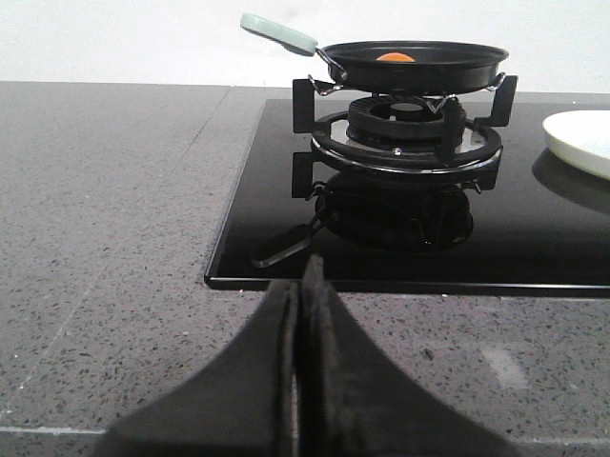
straight-line distance the surface at [81, 73] to the surface at [412, 370] = 67.8 cm
the pale mint-green handle at [278, 32] depth from viewpoint = 36.2 cm
line length the pale mint-green handle at [278, 32] to the surface at [316, 352] = 32.2 cm
true distance the surface at [388, 282] to the surface at [177, 277] = 11.5 cm
estimated 3D distance, the surface at [371, 252] to the surface at [544, 51] = 57.4 cm
the surface at [412, 370] distance from lens = 19.8 cm
more distant of the surface at [81, 73] / the surface at [371, 252] = The surface at [81, 73]
